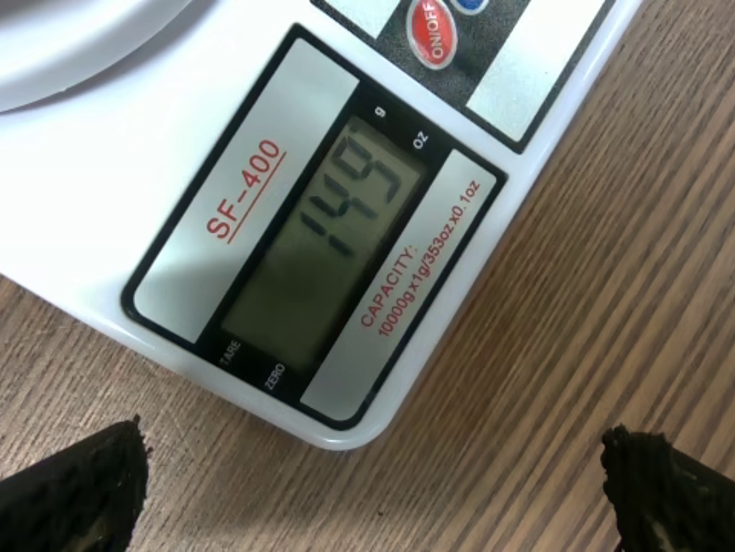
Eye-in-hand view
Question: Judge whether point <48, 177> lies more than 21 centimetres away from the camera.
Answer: No.

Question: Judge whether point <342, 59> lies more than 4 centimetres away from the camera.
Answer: Yes.

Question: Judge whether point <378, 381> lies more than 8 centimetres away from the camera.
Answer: Yes.

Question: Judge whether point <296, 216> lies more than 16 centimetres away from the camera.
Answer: No.

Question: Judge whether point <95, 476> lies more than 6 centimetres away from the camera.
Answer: Yes.

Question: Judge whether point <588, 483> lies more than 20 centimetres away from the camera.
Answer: No.

